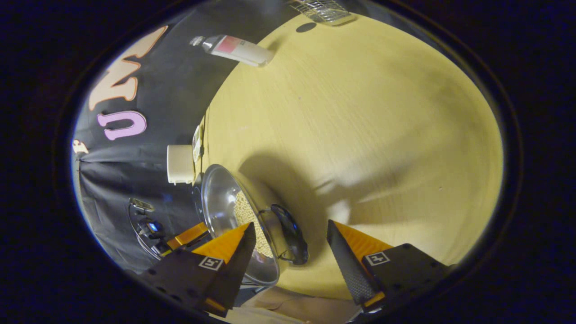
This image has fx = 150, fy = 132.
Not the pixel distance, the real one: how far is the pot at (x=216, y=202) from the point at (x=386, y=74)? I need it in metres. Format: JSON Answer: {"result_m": 0.444}
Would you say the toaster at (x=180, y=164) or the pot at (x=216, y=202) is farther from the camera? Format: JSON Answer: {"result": "toaster"}
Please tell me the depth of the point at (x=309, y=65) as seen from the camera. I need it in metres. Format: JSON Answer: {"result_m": 0.188}
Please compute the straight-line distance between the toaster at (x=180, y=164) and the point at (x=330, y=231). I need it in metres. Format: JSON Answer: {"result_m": 0.838}
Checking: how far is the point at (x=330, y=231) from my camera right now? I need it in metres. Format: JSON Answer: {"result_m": 0.130}
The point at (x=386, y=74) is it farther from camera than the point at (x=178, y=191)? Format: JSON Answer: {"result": false}
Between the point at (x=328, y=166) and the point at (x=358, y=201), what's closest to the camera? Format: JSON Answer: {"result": "point at (x=358, y=201)"}
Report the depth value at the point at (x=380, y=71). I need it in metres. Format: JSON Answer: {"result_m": 0.118}
